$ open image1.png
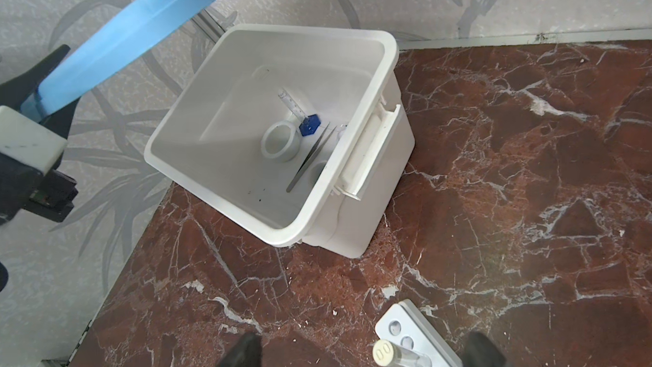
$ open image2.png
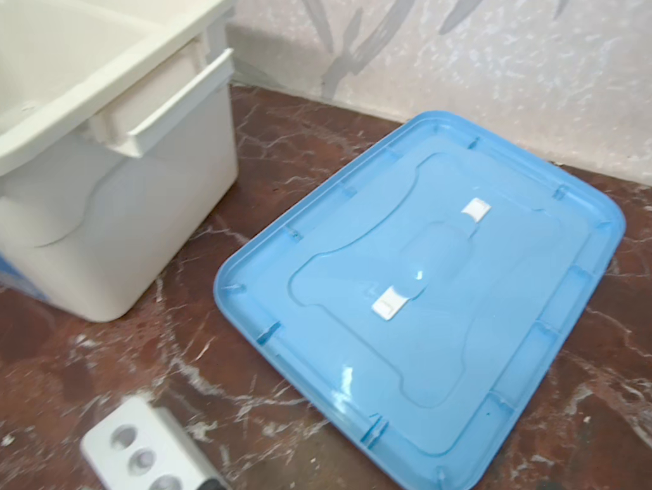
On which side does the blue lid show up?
Right.

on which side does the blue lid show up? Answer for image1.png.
Left.

